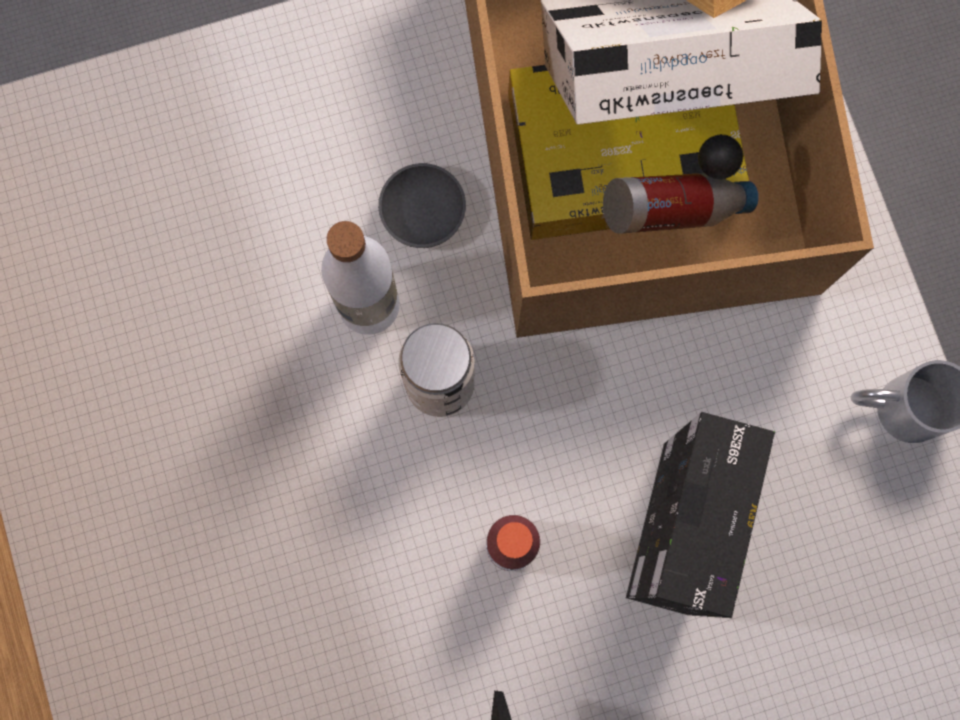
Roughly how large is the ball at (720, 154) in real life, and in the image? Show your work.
Real size ≈ 3.8 cm
Endpoints: (710, 176), (730, 136)
Size in the image = √((730 − 710)² + (176 − 136)²) = 45 px
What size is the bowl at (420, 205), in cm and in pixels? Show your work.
Real size ≈ 8.4 cm
Endpoints: (378, 205), (465, 205)
Size in the image = 465 − 378 = 87 px
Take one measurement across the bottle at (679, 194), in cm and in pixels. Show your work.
Real size ≈ 4.7 cm
Endpoints: (678, 175), (682, 228)
Size in the image = √((682 − 678)² + (228 − 175)²) = 53 px
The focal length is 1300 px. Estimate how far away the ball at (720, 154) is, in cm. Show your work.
Depth = focal length × real size / size in the image = 1300 × 3.8 / 45 = 109.8 cm
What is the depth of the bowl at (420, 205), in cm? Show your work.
Depth = focal length × real size / size in the image = 1300 × 8.4 / 87 = 125.5 cm
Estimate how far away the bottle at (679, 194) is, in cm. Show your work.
Depth = focal length × real size / size in the image = 1300 × 4.7 / 53 = 115.3 cm
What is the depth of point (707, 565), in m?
1.002
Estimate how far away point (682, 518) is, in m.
1.009
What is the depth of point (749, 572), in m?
1.211
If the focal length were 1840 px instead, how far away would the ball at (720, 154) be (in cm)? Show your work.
Depth = focal length × real size / size in the image = 1840 × 3.8 / 45 = 155.4 cm
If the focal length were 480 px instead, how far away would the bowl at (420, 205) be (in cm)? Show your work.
Depth = focal length × real size / size in the image = 480 × 8.4 / 87 = 46.3 cm
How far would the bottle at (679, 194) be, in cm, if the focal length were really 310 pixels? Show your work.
Depth = focal length × real size / size in the image = 310 × 4.7 / 53 = 27.5 cm
